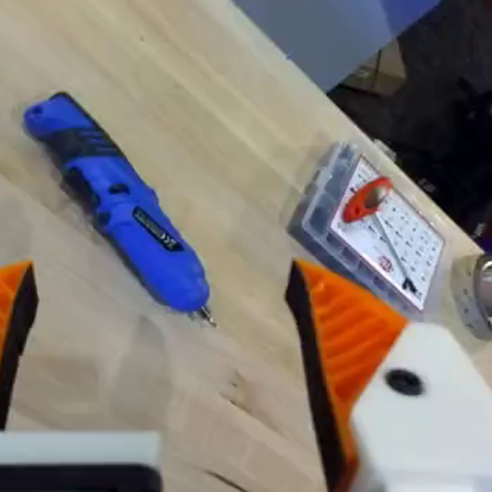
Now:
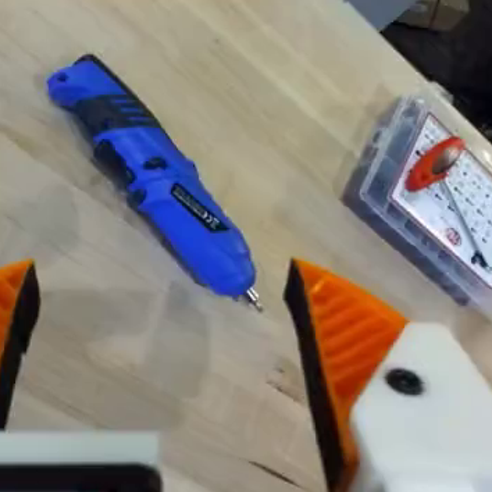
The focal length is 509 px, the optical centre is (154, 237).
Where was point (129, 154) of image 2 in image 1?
[96, 180]
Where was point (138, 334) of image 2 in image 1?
[101, 345]
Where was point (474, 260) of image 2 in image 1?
[405, 286]
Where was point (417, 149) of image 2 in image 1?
[351, 186]
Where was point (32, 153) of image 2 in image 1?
[8, 177]
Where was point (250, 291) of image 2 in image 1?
[205, 307]
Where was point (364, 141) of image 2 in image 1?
[306, 178]
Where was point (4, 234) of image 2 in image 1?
out of view
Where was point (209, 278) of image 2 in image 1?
[167, 295]
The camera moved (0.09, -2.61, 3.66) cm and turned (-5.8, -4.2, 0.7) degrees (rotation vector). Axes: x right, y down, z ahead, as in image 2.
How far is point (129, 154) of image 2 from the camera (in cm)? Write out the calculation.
Same point in image 1: (96, 180)
Lens distortion: small
Corrected for the turn = (96, 180) rotated by (5.8, 4.2, -0.7) degrees = (132, 128)
Shift in y = 128 - 154 = -26 px
Pixels from centre = 128 - 237 = -109 px
Depth = (focal length · move down - pixels from centre · move ahead) / shift = (509 · (-2.61) - (-109) · 3.66) / (-26) = (-1328.49 - (-398.94)) / (-26) = -929.55 / (-26) = 35.8 cm
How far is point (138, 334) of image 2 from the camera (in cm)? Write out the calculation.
Same point in image 1: (101, 345)
Lens distortion: small
Corrected for the turn = (101, 345) rotated by (5.8, 4.2, -0.7) degrees = (140, 292)
Shift in y = 292 - 334 = -42 px
Pixels from centre = 292 - 237 = 55 px
Depth = (focal length · move down - pixels from centre · move ahead) / shift = (509 · (-2.61) - 55 · 3.66) / (-42) = (-1328.49 - 201.3) / (-42) = -1529.79 / (-42) = 36.4 cm
